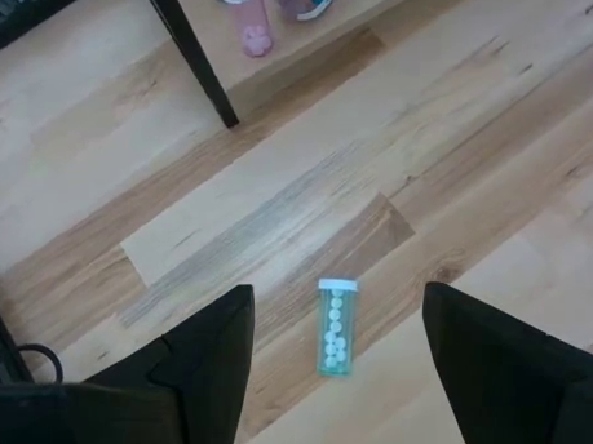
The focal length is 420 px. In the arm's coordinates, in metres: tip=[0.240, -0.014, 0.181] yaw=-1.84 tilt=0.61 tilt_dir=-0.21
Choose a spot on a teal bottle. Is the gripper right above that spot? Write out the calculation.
Teal bottle: pixel (333, 325)
Going straight down, the gripper lands at: (327, 325)
Error right in the image ≈ 0.005 m
Error up in the image ≈ 0.000 m
Image right, in the arm's axes = (cos(yaw), sin(yaw)) = (cos(-1.84), sin(-1.84)) = (-0.266, -0.964)
Image up, in the arm's axes = (-sin(yaw), cos(yaw)) = (0.964, -0.266)
Move = error right × image right + error up × image up = 0.005 × (-0.266, -0.964) + 0.000 × (0.964, -0.266) = (-0.001, -0.005) m
New position = tip + move = (0.240, -0.014) + (-0.001, -0.005) = (0.239, -0.019) m
Length of the move = √((-0.001)² + (-0.005)²) = 0.005 m
Lined up (within 0.02 m)? 0.005 < 0.02, so yes
